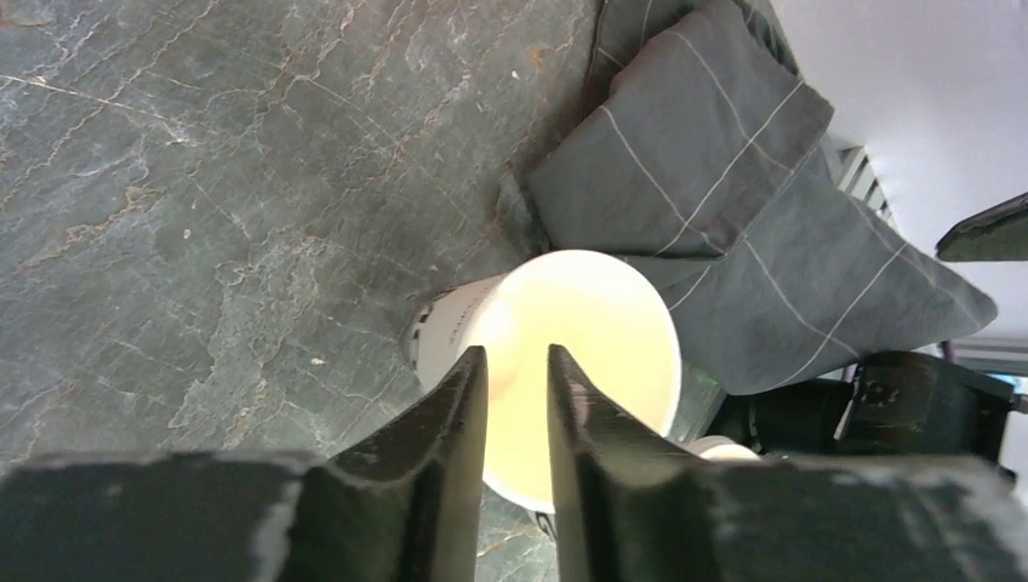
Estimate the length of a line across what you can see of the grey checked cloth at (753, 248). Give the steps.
Actual span: about 26.2 cm
Edge pixels: (596, 53), (846, 364)
Apparent span = sqrt((846 - 596)^2 + (364 - 53)^2) = 399 px
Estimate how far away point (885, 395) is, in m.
0.32
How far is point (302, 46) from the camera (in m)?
0.24
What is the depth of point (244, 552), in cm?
3.1
